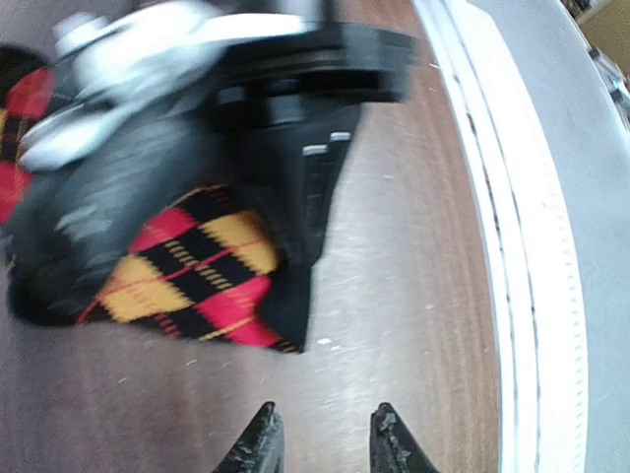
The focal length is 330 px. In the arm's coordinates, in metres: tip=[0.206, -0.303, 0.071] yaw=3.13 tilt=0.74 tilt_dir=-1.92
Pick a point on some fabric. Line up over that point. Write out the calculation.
Fabric: at (193, 278)
Going straight down, the gripper lands at: (287, 386)
Offset right in the image: about -0.048 m
Offset up in the image: about 0.050 m
Image right, in the arm's axes = (cos(yaw), sin(yaw)) = (cos(3.13), sin(3.13)) = (-1.000, 0.012)
Image up, in the arm's axes = (-sin(yaw), cos(yaw)) = (-0.012, -1.000)
Move = offset right * image right + offset up * image up = -0.048 * (-1.000, 0.012) + 0.050 * (-0.012, -1.000) = (0.047, -0.051) m
Target = tip + move = (0.206, -0.303) + (0.047, -0.051) = (0.253, -0.354) m
Length of the move = sqrt(0.047^2 + (-0.051)^2) = 0.069 m
Lined up before the move (within 0.02 m)? 0.069 >= 0.02, so no
